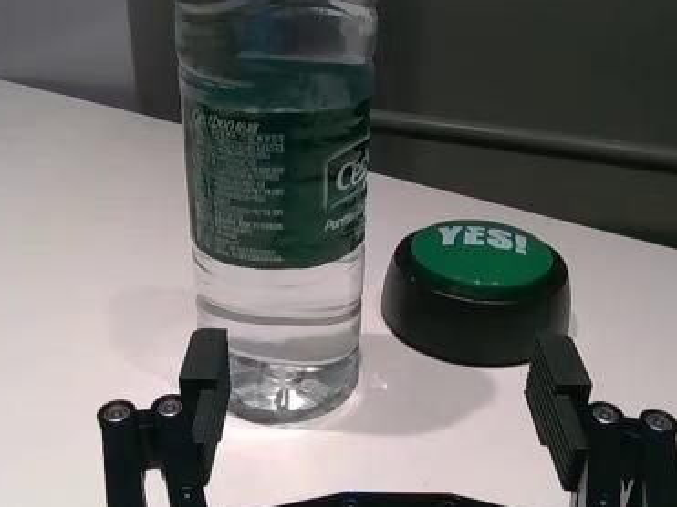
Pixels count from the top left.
Q: From the camera, how far is the bottle located at (278, 128)?
A: 20.8cm.
Q: How far back from the lens is the spot at pixel (579, 115)?
A: 82.8cm.
Q: From the camera, how far is the spot at pixel (610, 108)?
A: 80.7cm.
Q: From the camera, how far is the spot at pixel (156, 436)?
A: 14.6cm.
